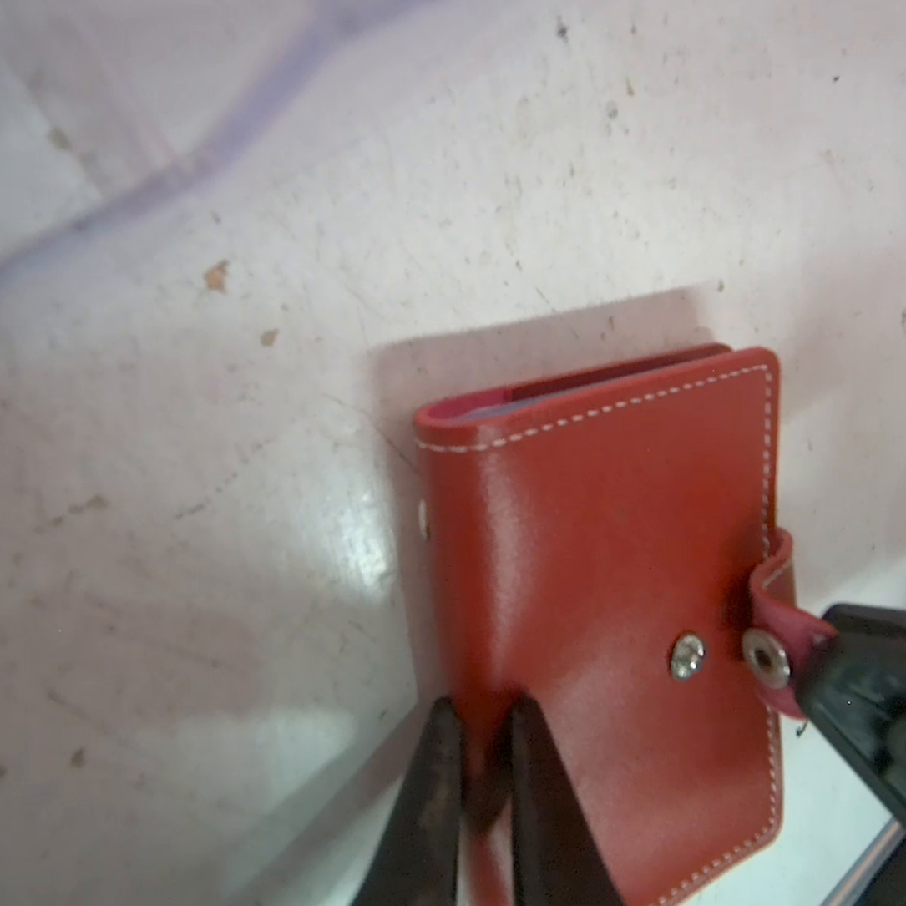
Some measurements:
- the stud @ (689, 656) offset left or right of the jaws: right 4.0 centimeters
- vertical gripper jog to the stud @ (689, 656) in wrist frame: up 0.2 centimeters
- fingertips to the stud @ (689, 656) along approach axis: 1.4 centimeters
